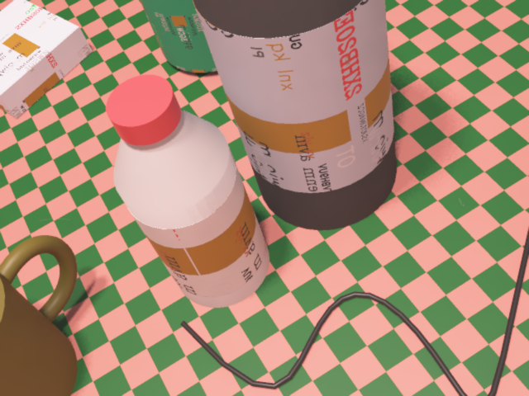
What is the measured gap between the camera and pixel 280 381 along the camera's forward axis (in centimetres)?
36.4

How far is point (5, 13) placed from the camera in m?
0.559

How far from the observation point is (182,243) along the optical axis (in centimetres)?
34.1

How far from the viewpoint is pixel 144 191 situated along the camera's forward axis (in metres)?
0.315

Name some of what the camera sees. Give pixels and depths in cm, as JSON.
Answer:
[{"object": "mug", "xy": [31, 332], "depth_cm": 35.0}]

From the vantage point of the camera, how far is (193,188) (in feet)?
1.034

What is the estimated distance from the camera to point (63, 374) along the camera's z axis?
378 mm

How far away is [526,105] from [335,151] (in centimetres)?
15.8

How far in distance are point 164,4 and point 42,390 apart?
25.3 centimetres

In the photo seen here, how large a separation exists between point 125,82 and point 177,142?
0.115 ft

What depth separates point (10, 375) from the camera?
337mm

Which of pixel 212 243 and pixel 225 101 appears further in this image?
pixel 225 101

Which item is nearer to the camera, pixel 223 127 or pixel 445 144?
pixel 445 144

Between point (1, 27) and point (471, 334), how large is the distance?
422mm

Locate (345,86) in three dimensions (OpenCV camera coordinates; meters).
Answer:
(0.037, -0.052, 0.322)

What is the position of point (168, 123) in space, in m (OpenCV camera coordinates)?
(-0.041, -0.032, 0.297)

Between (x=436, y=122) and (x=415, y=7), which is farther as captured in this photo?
(x=415, y=7)

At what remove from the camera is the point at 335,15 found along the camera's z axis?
0.288 metres
